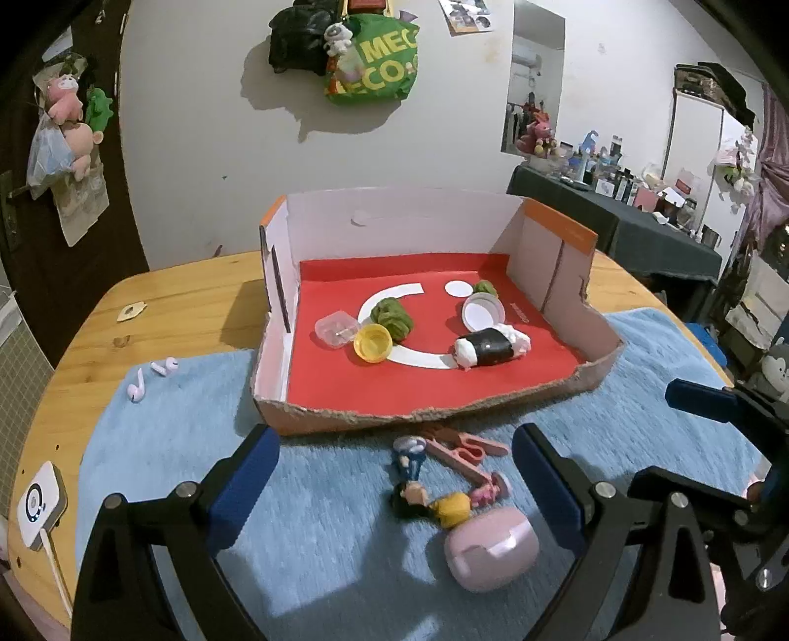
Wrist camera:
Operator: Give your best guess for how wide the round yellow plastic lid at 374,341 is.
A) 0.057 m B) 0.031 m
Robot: B) 0.031 m
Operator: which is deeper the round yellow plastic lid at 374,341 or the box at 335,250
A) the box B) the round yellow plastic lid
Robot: A) the box
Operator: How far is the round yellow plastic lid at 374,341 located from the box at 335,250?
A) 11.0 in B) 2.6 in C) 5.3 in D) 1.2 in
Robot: C) 5.3 in
